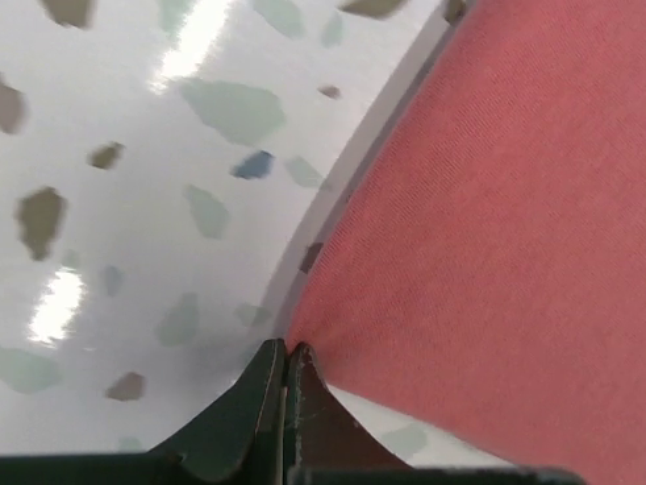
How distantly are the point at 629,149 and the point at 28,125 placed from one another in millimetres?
165

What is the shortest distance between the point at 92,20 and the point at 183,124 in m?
0.031

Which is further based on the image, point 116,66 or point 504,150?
point 504,150

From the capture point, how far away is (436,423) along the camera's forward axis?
163 mm

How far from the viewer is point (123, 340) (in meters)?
0.142

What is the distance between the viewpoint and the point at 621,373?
0.167 m

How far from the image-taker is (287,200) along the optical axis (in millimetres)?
144

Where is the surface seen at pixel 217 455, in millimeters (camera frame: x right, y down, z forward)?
(-15, 30, 71)

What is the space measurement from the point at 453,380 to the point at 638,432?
73 mm

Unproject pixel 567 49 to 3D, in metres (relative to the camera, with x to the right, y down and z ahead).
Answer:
(0.068, -0.054, 0.146)

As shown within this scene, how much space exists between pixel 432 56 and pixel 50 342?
0.131m

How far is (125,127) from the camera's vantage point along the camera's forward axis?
13.0 centimetres

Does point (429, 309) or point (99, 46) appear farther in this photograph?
point (429, 309)

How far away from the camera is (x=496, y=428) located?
0.542 feet

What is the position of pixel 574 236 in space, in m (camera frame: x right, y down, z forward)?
(0.076, -0.002, 0.156)

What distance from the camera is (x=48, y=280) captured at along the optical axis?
134 millimetres

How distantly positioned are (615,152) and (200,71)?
0.393ft

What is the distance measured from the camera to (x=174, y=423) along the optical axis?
0.151m

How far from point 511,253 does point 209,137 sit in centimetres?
9.3

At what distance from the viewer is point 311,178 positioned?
0.144 metres

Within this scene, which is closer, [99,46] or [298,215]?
[99,46]
